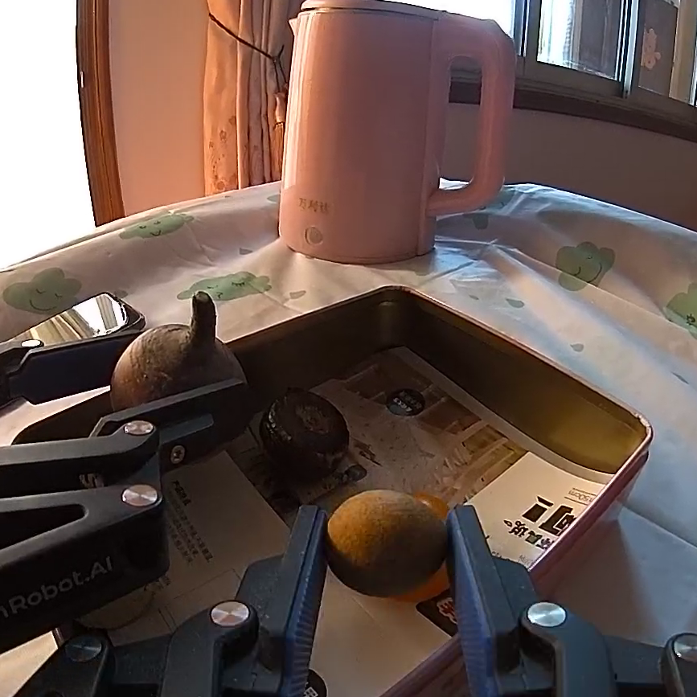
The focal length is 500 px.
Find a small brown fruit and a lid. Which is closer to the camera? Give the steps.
Small brown fruit: at (387, 543), depth ≈ 10.5 cm
Lid: at (316, 2), depth ≈ 28.3 cm
Compare the depths: 10.5 < 28.3
Answer: small brown fruit
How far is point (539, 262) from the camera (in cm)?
36.8
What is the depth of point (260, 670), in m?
0.07
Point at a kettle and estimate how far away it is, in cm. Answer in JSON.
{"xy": [365, 194], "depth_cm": 36.0}
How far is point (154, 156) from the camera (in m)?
0.86
